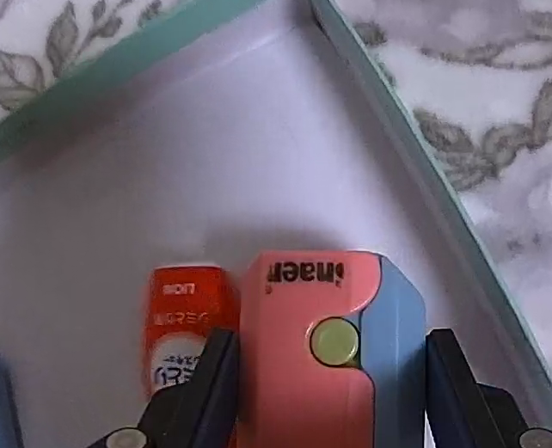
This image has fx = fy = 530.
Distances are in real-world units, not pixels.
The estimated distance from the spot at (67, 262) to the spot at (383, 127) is 11.2 cm.
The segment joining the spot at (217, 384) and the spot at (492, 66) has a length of 12.5 cm.
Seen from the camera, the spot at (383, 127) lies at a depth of 15.1 cm.
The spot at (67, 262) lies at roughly 17.0 cm from the camera.
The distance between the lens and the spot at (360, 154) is 15.3 cm.
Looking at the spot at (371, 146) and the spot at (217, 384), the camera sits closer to the spot at (217, 384).
